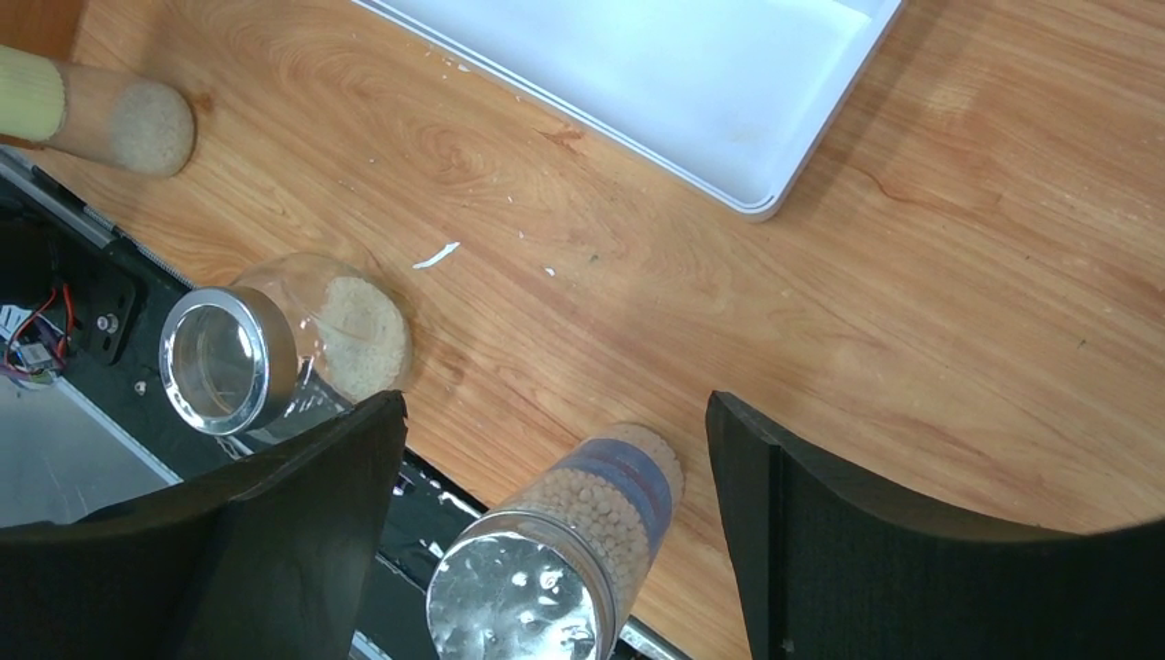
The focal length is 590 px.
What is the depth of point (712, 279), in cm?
29.4
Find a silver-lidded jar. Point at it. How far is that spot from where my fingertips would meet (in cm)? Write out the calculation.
Where the fingertips would meet: pixel (553, 405), depth ~ 14.9 cm
Silver-lidded jar: pixel (550, 550), depth ~ 16.6 cm
Ahead = object depth - fingertip depth = 16.6 - 14.9 = 1.7 cm
Right of the fingertips ~ -0.2 cm
Down from the fingertips ~ 4.4 cm
Distance = sqrt(ahead**2 + right**2 + down**2) = sqrt(1.7**2 + (-0.2)**2 + 4.4**2) = 4.7 cm
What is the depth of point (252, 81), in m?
0.383
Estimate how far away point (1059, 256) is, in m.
0.246
